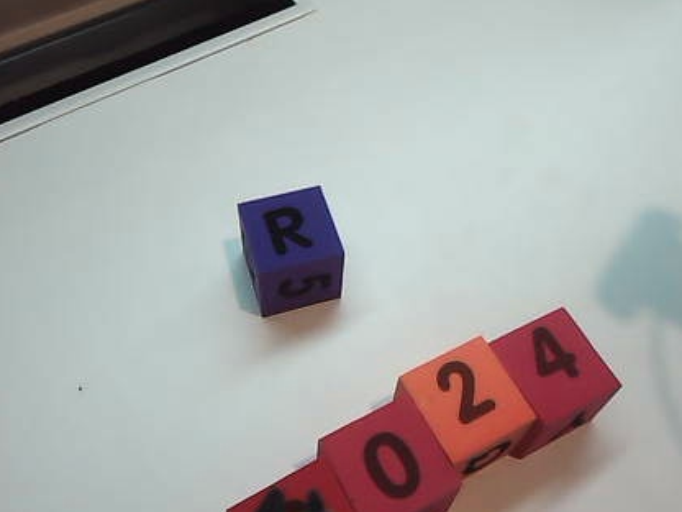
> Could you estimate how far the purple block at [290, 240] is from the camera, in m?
That's 0.416 meters.
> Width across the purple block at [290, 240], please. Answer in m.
Probably around 0.053 meters.
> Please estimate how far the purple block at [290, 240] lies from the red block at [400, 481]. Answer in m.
0.143 meters or so.
